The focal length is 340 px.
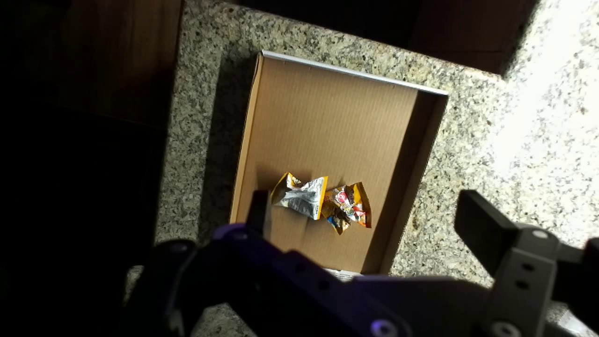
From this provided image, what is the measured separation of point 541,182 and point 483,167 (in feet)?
0.392

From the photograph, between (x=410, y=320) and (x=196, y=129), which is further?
(x=196, y=129)

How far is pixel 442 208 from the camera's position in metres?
0.675

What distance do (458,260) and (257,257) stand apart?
714 millimetres

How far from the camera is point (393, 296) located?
90 mm

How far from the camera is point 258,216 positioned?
13.0cm

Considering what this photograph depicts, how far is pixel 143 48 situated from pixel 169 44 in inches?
4.61

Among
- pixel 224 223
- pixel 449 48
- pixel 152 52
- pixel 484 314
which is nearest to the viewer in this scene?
pixel 484 314

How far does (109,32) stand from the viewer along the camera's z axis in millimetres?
1512

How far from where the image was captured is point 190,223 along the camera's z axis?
0.688 m

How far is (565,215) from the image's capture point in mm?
677

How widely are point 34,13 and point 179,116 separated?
4.563 feet

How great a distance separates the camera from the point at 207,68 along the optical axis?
606mm

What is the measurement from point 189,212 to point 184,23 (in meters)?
0.350

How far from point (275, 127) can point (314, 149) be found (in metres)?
0.083

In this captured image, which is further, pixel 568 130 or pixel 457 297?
pixel 568 130

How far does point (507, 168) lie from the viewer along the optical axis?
649 millimetres

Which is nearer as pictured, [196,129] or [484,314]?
[484,314]

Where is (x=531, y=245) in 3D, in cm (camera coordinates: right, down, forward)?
(7.4, 2.5, 11.1)

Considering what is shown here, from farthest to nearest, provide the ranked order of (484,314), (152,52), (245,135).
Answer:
1. (152,52)
2. (245,135)
3. (484,314)

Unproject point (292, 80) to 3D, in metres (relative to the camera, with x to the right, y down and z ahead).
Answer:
(-0.016, -0.155, 0.599)

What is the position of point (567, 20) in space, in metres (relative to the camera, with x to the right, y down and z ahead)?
(0.443, -0.247, 0.572)

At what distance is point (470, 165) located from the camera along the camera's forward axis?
0.648 metres
